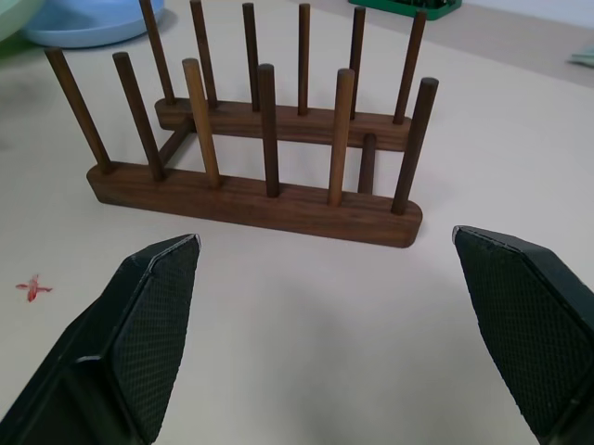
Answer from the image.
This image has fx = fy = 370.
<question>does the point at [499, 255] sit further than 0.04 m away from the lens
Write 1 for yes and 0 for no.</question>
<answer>1</answer>
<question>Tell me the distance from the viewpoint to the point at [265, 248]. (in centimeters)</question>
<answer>21.6</answer>
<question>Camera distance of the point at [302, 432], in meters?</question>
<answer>0.144</answer>
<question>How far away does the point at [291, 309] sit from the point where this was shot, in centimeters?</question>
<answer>18.5</answer>
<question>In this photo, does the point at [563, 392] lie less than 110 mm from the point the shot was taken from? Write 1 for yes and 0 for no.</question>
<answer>1</answer>
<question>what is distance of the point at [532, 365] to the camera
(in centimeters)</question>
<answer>6.9</answer>
